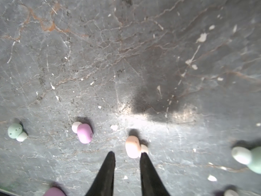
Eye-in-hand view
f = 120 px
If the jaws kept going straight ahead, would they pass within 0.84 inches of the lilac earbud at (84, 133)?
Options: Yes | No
No
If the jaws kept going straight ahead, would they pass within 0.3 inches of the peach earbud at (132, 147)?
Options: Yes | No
No
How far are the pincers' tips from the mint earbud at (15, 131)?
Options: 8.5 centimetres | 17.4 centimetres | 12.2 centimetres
17.4 centimetres
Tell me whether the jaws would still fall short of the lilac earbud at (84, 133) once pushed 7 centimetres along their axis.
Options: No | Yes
No
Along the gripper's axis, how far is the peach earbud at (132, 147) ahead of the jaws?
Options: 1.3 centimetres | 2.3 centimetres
2.3 centimetres
